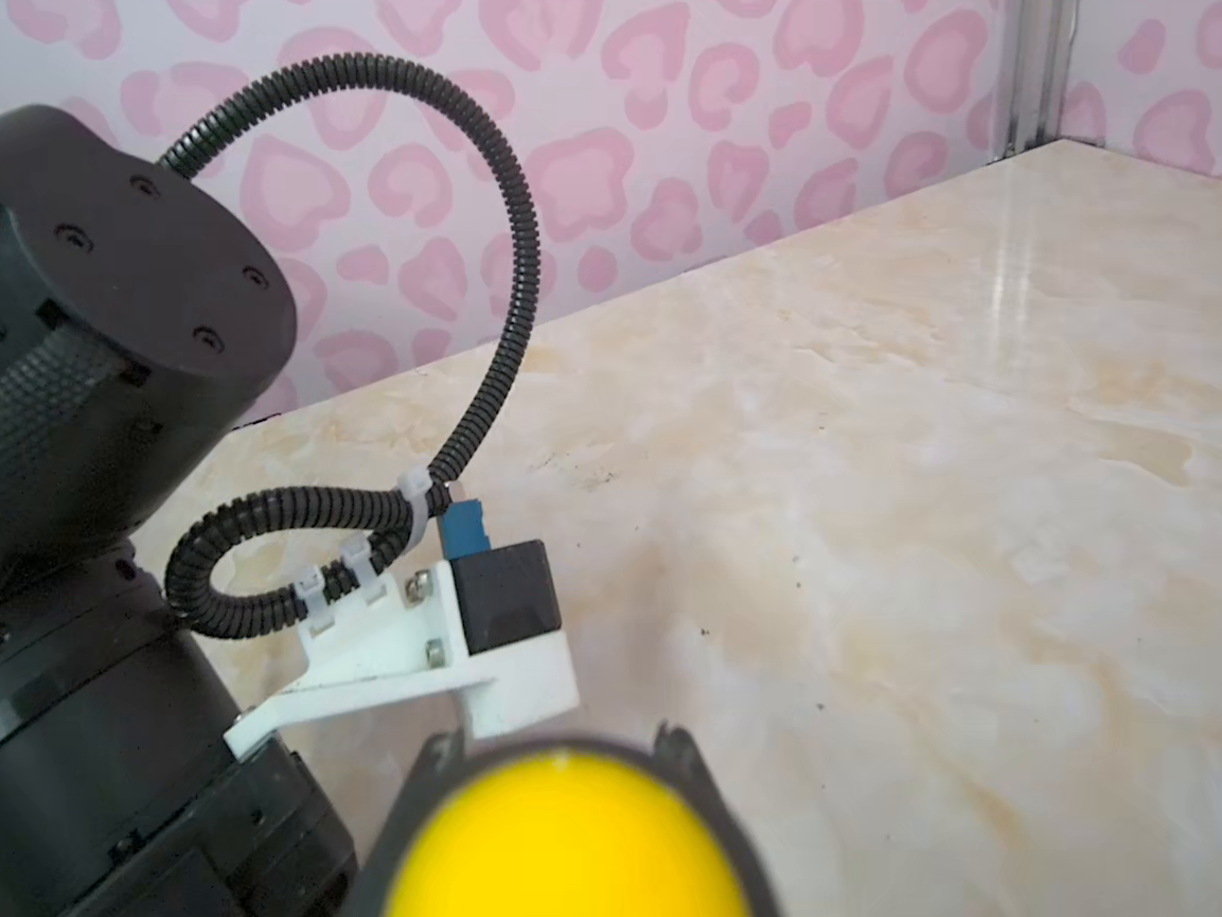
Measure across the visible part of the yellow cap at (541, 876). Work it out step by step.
Actual span ≈ 3.3 cm
Endpoints: (396, 876), (735, 876)
Span in pixels = 735 − 396 = 339 px
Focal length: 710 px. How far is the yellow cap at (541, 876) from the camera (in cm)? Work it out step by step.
Distance = focal length × actual span ÷ span in pixels = 710 × 3.3 ÷ 339 = 6.9 cm
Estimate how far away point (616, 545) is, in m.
0.314
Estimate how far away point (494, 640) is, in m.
0.195
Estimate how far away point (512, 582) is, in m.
0.203
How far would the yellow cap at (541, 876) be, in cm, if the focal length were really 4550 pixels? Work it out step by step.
Distance = focal length × actual span ÷ span in pixels = 4550 × 3.3 ÷ 339 = 44.3 cm
